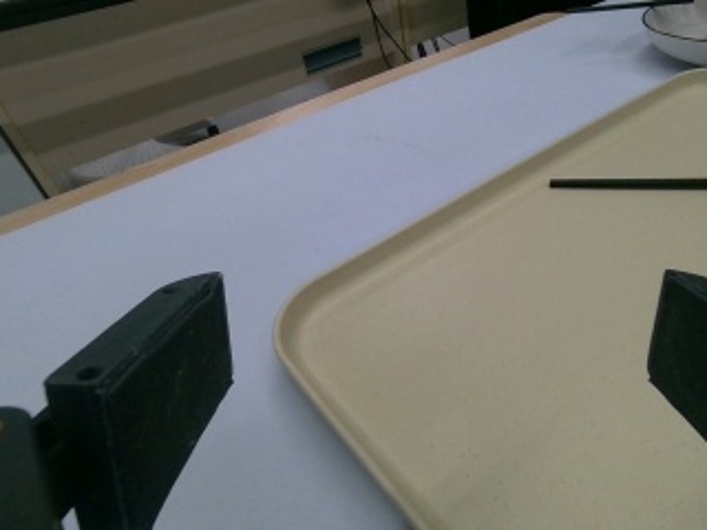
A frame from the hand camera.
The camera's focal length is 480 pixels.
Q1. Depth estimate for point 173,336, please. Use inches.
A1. Its depth is about 3.0 inches.

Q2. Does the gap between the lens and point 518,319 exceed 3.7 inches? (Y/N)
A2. Y.

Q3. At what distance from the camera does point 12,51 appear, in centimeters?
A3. 108.2 centimeters from the camera.

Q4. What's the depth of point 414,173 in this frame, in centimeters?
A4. It's about 31.5 centimeters away.

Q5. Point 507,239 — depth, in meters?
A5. Close to 0.238 meters.

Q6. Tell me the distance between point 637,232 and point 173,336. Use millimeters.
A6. roughly 223 millimeters

